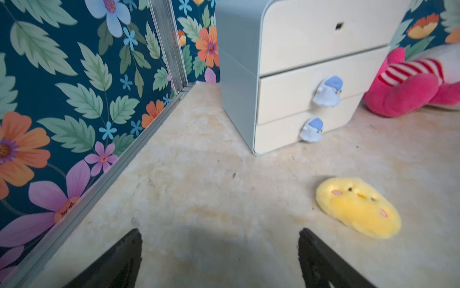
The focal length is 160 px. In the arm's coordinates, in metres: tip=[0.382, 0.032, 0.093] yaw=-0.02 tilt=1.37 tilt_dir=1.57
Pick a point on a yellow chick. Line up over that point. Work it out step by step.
Yellow chick: at (348, 200)
Going straight down, the gripper lands at: (232, 276)
Error right in the image ≈ 0.114 m
Error up in the image ≈ 0.046 m
Image right, in the arm's axes = (cos(yaw), sin(yaw)) = (cos(-0.02), sin(-0.02)) = (1.000, -0.020)
Image up, in the arm's axes = (-sin(yaw), cos(yaw)) = (0.020, 1.000)
Move = error right × image right + error up × image up = 0.114 × (1.000, -0.020) + 0.046 × (0.020, 1.000) = (0.115, 0.044) m
Target = tip + move = (0.382, 0.032) + (0.115, 0.044) = (0.497, 0.076) m
Distance to move = √(0.115² + 0.044²) = 0.123 m
Already lined up (within 0.02 m)? 0.123 ≥ 0.02, so no
